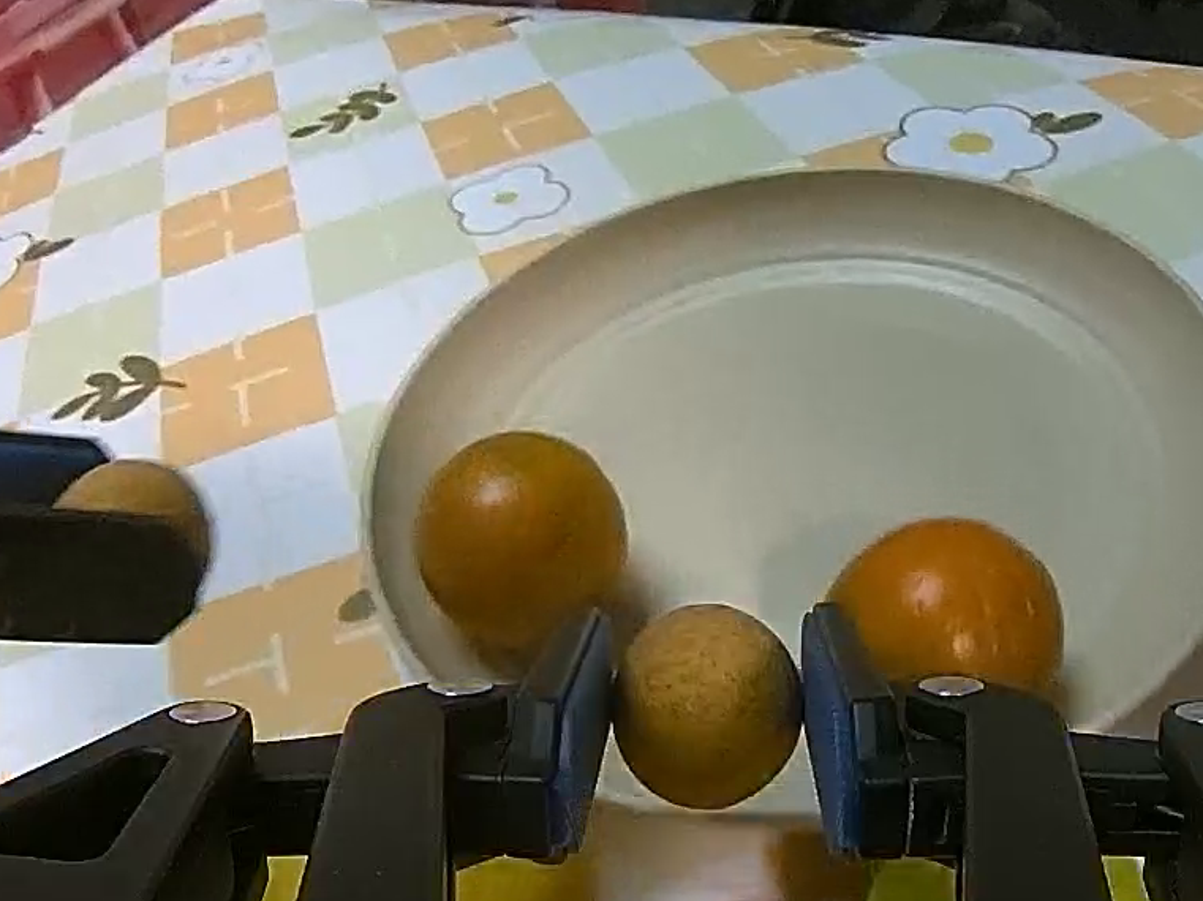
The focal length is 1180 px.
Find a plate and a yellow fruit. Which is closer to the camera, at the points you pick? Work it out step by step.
Plate: at (808, 362), depth ≈ 30.1 cm
Yellow fruit: at (712, 705), depth ≈ 13.5 cm
Comparison: 13.5 < 30.1
Closer to the camera: yellow fruit
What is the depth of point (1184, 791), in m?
0.082
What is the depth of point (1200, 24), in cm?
98.7
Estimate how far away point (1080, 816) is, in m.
0.077
